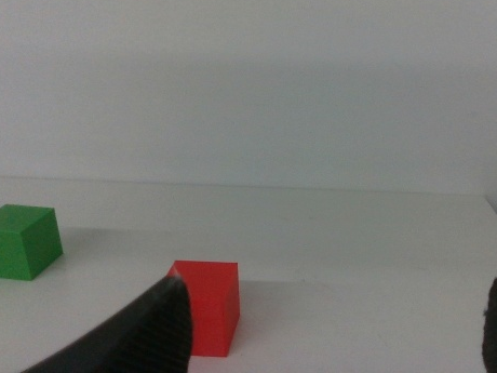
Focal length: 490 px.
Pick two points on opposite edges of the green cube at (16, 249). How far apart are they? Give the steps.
Real size ≈ 7.2 cm
Opposite edges: (16, 205), (16, 278)
Size in pixels = 278 − 205 = 73 px
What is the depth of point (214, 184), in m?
0.660
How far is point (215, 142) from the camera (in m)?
0.637
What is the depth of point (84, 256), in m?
0.492
